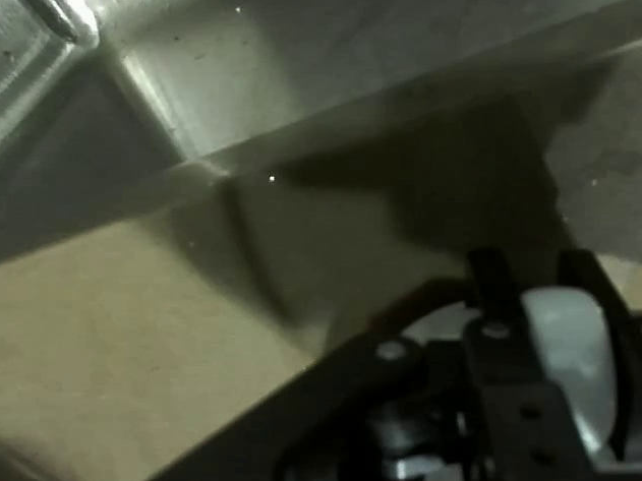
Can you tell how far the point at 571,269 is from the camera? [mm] Around 152 mm.
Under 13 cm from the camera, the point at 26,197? No
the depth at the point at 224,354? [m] 0.232 m or so.
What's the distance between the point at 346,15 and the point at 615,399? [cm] 16.8 cm or so.
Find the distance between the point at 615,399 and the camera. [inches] I'd say 5.0 in.
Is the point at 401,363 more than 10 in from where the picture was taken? No
